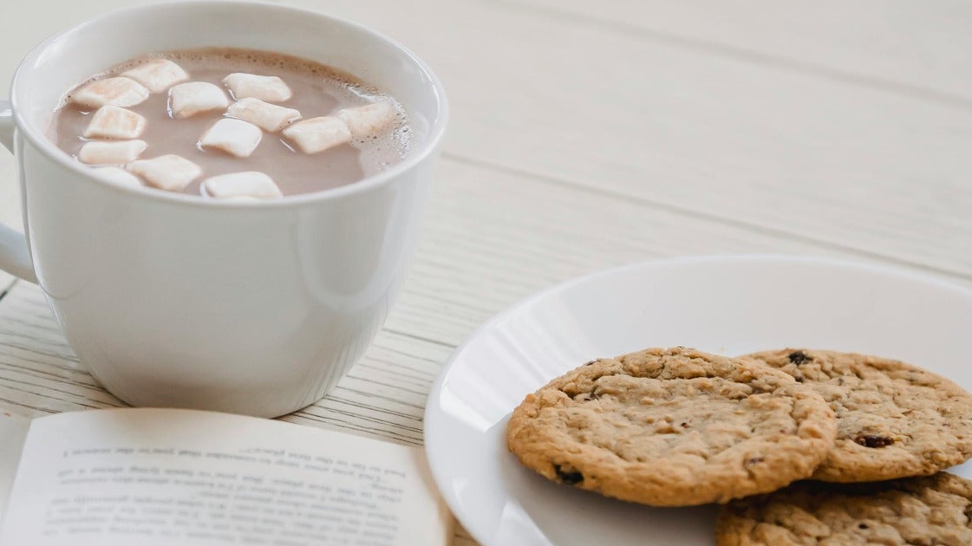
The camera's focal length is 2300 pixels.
- please estimate depth for the rim of mug located at 192,198
Use centimeters. Roughly is fine.
- Approx. 55 centimetres
- Estimate depth: the white ceramic mug located at 188,247. Use centimeters. Roughly is fine.
- Approx. 56 centimetres
- The rim of mug located at 192,198 to pixel 192,64, how far? Use centimeters. Roughly is fine.
- Approx. 9 centimetres
- Depth reading at the oatmeal cookie located at 673,429? Use centimeters. Roughly is fine.
- Approx. 56 centimetres
- What distance separates the oatmeal cookie located at 673,429 from the white ceramic mug located at 188,247? Use centimeters. Roughly is fine.
- Approx. 13 centimetres
- What's the range from the camera to pixel 45,79? Use centimeters. Roughly is fine.
- Approx. 60 centimetres
- Depth of pixel 830,480 from the viewer? Use centimeters. Roughly is fine.
- Approx. 55 centimetres
- What depth does the camera see pixel 192,64 at? Use centimeters. Roughly is fine.
- Approx. 63 centimetres
